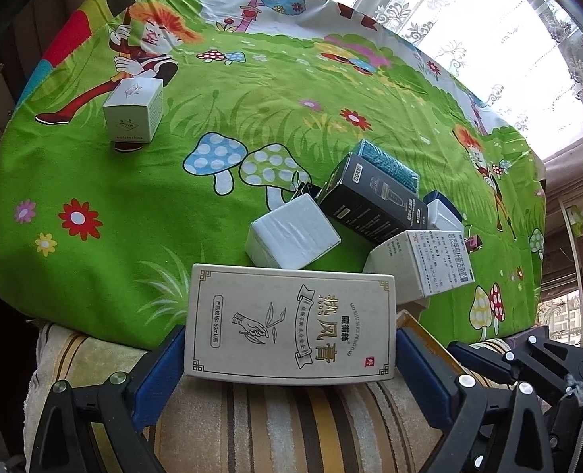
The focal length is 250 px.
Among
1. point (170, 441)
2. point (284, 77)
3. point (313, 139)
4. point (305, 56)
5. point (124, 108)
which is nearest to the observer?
point (170, 441)

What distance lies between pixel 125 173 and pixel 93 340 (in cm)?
12.3

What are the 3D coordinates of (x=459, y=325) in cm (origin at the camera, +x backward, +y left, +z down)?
(-20.6, -18.2, 9.2)

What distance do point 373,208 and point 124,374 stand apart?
0.563 feet

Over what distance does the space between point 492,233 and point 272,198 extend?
34.7 cm

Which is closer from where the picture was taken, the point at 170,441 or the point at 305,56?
the point at 170,441

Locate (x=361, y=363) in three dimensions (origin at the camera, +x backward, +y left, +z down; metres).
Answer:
(-0.093, -0.031, 0.055)

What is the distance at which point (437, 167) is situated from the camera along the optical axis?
11.33 inches

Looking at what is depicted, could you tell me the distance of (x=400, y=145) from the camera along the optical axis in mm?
273

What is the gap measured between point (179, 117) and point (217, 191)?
9.3cm

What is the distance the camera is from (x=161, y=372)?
0.073 m

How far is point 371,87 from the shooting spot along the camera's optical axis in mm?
317

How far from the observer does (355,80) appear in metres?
0.310

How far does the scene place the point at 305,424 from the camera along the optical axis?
0.093 m

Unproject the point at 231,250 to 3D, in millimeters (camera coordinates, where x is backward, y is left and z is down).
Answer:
(-160, 40, 9)

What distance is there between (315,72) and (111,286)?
336mm

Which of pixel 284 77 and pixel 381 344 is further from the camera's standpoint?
pixel 284 77

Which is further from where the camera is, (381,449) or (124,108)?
(124,108)

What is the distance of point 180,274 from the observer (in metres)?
0.145

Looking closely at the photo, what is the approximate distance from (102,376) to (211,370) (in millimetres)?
71

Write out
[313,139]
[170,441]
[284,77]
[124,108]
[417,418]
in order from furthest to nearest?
[284,77]
[313,139]
[124,108]
[417,418]
[170,441]

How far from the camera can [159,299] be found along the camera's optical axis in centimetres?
13.3

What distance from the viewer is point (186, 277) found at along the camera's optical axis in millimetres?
145
